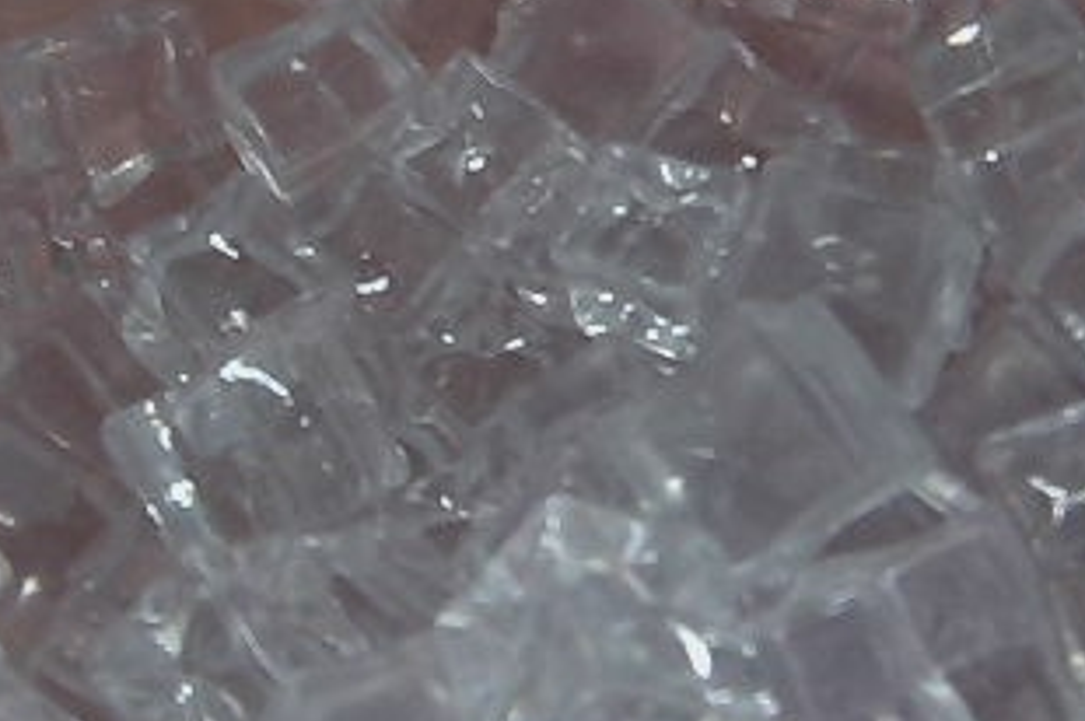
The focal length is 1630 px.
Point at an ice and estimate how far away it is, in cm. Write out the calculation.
Location: (309, 89)
Edge pixels: (233, 142), (388, 33)
Apparent size = √((388 - 233)² + (142 - 33)²) = 189 px
Physical size ≈ 2.6 cm
Depth = focal length · physical size / apparent size = 1630 · 2.6 / 189 = 22.4 cm
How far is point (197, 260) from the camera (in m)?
0.204
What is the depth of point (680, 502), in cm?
14.7
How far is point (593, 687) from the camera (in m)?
0.124
